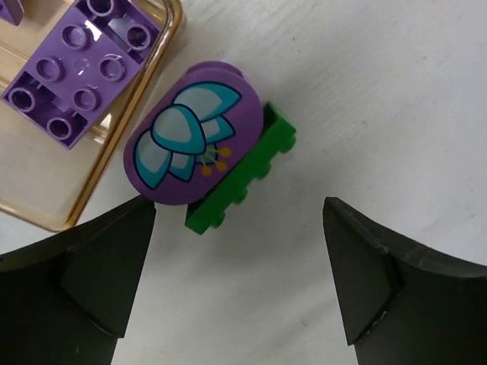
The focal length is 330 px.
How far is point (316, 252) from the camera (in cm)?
19.8
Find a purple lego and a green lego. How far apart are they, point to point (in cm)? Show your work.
Purple lego: pixel (99, 45), depth ~ 12.3 cm
Green lego: pixel (206, 213), depth ~ 14.5 cm
Offset across the image ~ 7.6 cm
Depth offset = 14.5 - 12.3 = 2.2 cm
Total distance = sqrt(offset across the image**2 + depth offset**2) = sqrt(7.6**2 + 2.2**2) = 7.9 cm
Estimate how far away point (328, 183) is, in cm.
18.0
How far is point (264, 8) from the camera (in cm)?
14.3
